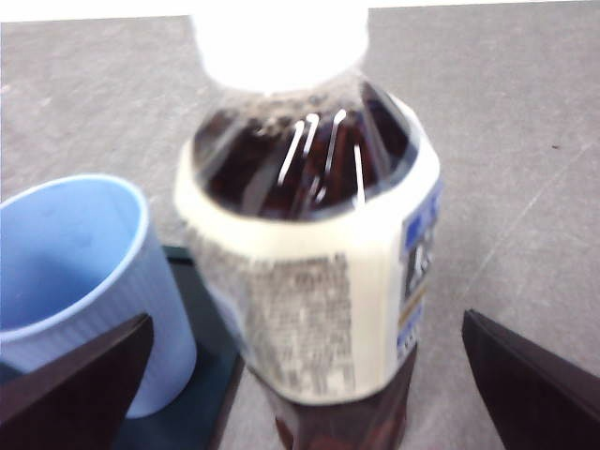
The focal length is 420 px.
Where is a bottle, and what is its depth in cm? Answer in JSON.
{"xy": [307, 187], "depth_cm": 7.8}
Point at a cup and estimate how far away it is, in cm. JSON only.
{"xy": [84, 266], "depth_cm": 21.9}
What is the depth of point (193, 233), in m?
0.085
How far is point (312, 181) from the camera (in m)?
0.078
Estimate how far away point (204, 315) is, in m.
0.261
